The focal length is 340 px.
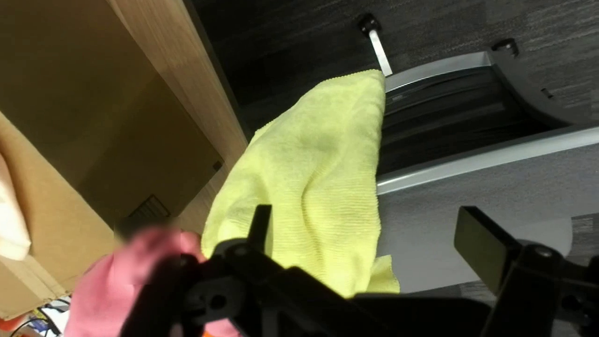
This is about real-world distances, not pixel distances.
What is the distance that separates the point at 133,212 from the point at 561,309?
0.443 meters

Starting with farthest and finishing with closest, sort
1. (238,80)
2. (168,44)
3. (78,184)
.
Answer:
(238,80)
(168,44)
(78,184)

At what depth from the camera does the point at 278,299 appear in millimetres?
87

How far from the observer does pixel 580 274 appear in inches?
4.40

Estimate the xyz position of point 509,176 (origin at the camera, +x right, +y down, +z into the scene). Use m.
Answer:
(0.114, 0.003, 0.186)

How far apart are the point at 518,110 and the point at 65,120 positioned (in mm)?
650

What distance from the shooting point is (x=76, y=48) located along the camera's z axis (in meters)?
0.464

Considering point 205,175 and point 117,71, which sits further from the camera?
point 205,175

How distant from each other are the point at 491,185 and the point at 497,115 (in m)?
0.445

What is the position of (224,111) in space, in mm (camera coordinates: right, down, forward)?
(-134, -104, 603)

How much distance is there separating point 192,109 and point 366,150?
465mm

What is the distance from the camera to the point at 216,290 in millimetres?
111

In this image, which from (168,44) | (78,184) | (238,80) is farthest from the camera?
(238,80)

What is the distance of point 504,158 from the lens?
0.183m

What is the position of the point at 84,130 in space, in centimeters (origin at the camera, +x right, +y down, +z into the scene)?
(-26.6, -4.9, 42.3)

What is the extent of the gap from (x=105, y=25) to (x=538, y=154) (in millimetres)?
588

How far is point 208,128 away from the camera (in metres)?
0.626

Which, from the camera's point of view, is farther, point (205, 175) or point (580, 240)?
point (580, 240)

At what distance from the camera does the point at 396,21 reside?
1.191 m

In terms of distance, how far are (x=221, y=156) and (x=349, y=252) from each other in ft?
1.568

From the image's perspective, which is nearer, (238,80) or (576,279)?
(576,279)

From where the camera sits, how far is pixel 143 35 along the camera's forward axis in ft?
1.855

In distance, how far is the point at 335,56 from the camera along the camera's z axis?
1288 mm
